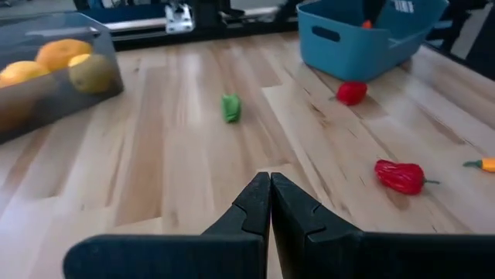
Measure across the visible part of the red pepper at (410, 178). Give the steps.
Physical size ≈ 5.7 cm
Opposite edges: (376, 174), (438, 182)
Size in the image = √((438 - 376)² + (182 - 174)²) = 63 px
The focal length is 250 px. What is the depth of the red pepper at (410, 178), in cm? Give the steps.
Depth = focal length × physical size / size in the image = 250 × 5.7 / 63 = 22.6 cm
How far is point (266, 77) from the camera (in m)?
0.374
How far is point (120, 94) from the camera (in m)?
0.353
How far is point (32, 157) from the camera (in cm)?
26.3
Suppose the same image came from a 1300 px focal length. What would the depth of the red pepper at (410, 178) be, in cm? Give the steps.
Depth = focal length × physical size / size in the image = 1300 × 5.7 / 63 = 117.6 cm
